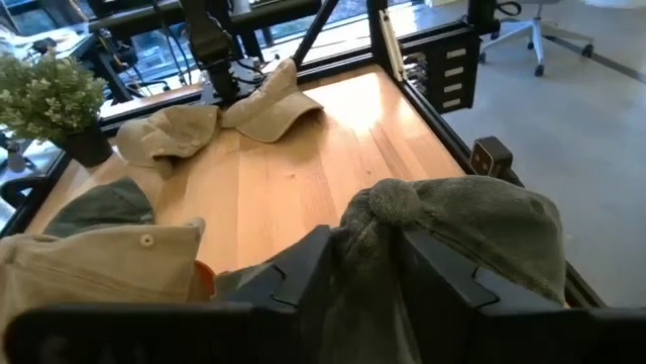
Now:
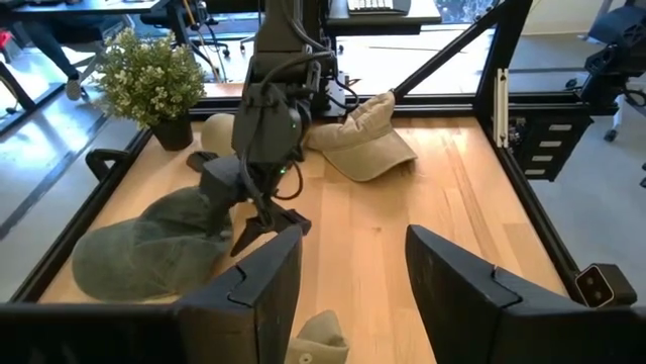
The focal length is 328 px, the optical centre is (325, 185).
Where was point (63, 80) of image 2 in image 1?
[3, 156]
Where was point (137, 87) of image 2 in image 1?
[26, 104]
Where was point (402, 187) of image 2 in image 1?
[313, 136]
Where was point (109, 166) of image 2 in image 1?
[26, 194]
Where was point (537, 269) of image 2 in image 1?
[442, 170]
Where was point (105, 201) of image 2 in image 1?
[25, 226]
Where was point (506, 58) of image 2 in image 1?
[383, 1]
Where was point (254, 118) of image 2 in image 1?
moved
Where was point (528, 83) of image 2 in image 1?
hidden
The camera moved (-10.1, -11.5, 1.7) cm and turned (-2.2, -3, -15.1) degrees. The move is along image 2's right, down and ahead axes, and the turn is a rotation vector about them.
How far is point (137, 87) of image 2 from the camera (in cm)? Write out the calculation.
Match in image 1: (26, 104)
Lens distortion: small
Corrected for the turn = (26, 104) rotated by (2.2, 3, 15.1) degrees = (83, 23)
Disparity in y = 23 − 87 = -64 px
Pixels from centre = 23 − 185 = -162 px
Depth = (focal length × move down − pixels from centre × move ahead) / disparity = (328 × (-11.5) − (-162) × 1.7) / (-64) = (-3772 − (-275.4)) / (-64) = -3496.6 / (-64) = 54.6 cm
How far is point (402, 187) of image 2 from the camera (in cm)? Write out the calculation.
Match in image 1: (313, 136)
Lens distortion: small
Corrected for the turn = (313, 136) rotated by (2.2, 3, 15.1) degrees = (345, 124)
Disparity in y = 124 − 187 = -63 px
Pixels from centre = 124 − 185 = -61 px
Depth = (focal length × move down − pixels from centre × move ahead) / disparity = (328 × (-11.5) − (-61) × 1.7) / (-63) = (-3772 − (-103.7)) / (-63) = -3668.3 / (-63) = 58.2 cm
